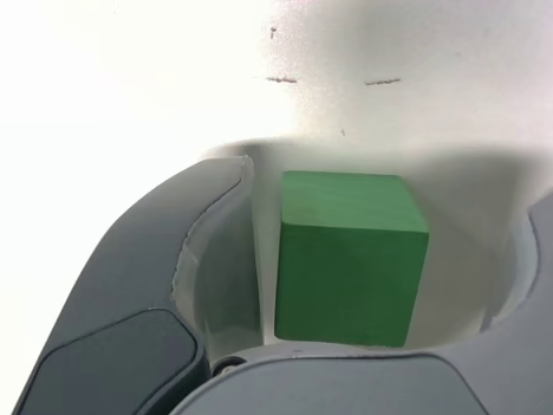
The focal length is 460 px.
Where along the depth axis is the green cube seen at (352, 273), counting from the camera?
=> About 4.7 inches
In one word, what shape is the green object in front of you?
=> Cube
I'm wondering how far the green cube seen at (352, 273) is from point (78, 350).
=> About 2.8 inches
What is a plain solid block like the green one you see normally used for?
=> It is normally used for stacking, building or sorting.
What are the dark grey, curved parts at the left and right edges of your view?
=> They look like the fingers of your gripper.
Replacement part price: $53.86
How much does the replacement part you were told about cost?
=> It costs $53.86.
